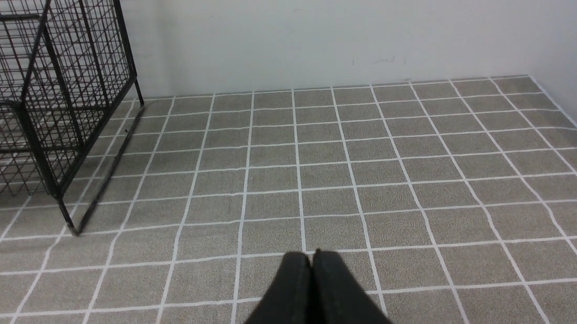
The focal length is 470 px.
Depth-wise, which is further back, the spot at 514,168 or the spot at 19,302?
The spot at 514,168

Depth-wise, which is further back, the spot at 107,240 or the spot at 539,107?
The spot at 539,107

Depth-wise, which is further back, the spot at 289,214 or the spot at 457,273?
The spot at 289,214

